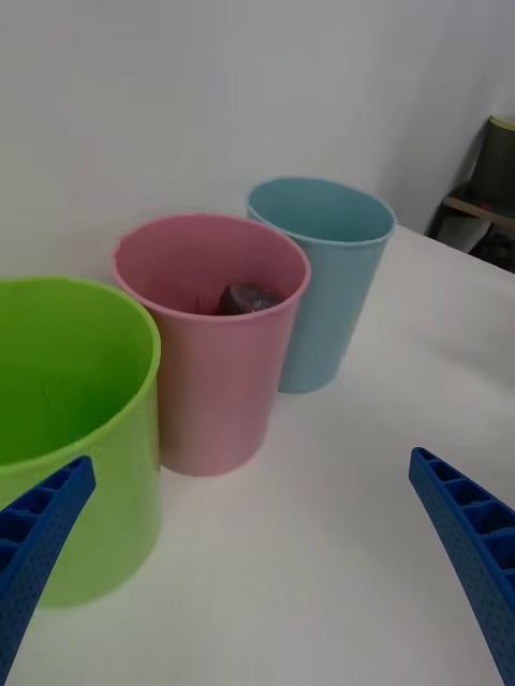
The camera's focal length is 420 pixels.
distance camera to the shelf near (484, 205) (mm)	1434
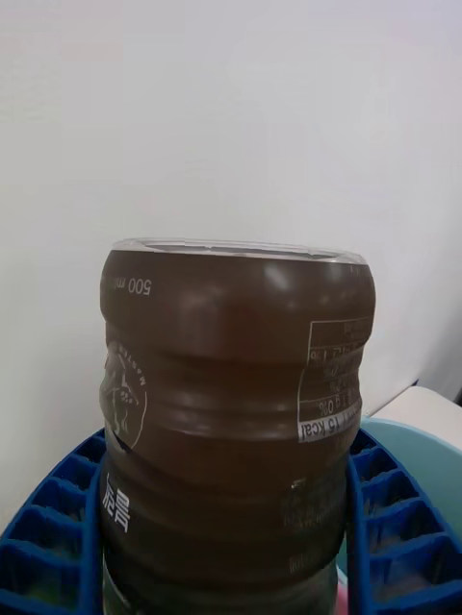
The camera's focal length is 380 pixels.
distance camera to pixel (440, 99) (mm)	364
